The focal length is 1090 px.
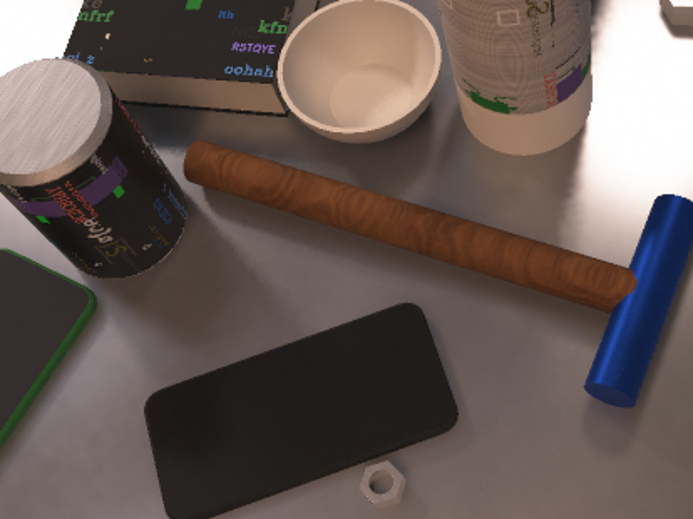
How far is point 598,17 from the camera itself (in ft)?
2.089

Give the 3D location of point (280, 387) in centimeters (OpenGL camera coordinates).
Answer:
(-3.4, -6.6, -56.5)

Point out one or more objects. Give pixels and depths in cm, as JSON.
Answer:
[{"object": "phone", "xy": [298, 414], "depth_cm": 55.6}, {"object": "bowl", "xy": [360, 69], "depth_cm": 65.1}]

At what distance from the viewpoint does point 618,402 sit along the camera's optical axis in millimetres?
522

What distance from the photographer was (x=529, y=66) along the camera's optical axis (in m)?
0.534

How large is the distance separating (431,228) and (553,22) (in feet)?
0.405

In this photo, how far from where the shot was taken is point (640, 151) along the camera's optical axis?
1.937 feet

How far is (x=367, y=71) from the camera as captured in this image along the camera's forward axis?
2.131 feet

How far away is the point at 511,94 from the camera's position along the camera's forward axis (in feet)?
1.822

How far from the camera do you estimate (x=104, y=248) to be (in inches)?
23.23

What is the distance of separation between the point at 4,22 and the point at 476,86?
33.7cm

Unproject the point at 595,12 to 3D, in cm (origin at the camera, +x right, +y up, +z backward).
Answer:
(14.7, 14.7, -63.9)

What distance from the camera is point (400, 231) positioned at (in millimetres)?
575
